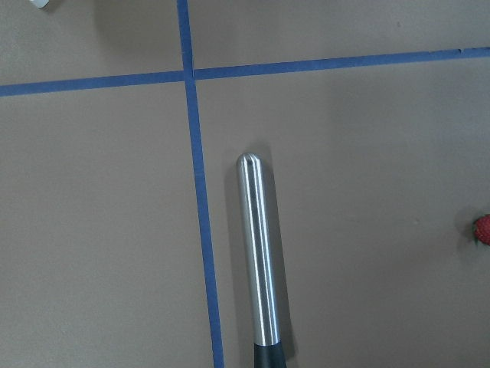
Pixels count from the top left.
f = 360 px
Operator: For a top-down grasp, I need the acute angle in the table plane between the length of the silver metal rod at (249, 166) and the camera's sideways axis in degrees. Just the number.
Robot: 84
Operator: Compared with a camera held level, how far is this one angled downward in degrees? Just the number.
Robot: 86
